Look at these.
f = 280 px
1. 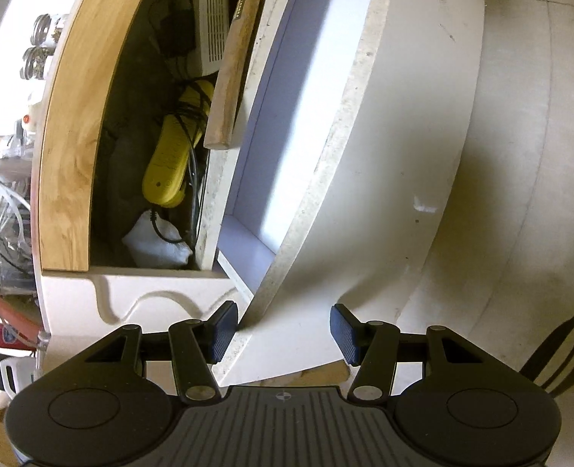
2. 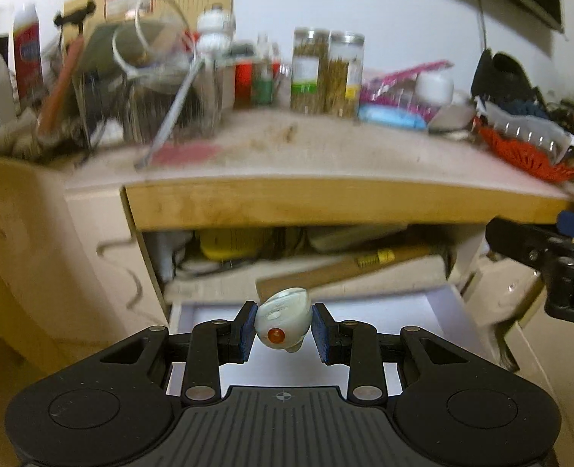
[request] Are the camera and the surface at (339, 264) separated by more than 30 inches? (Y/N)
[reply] N.
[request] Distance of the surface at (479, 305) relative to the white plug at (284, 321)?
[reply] Estimated: 16.7 inches.
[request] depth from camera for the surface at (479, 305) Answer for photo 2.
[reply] I'd say 15.2 inches.
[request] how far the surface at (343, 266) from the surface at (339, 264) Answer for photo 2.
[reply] It comes to 0.2 inches.
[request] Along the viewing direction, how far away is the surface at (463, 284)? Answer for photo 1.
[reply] About 9.0 inches from the camera.
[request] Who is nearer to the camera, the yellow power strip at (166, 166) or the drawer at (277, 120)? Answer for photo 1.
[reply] The nearer one is the yellow power strip.
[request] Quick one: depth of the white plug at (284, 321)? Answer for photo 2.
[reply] Estimated at 5.0 inches.
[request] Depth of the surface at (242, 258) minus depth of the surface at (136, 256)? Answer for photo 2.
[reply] That's about 3.7 inches.
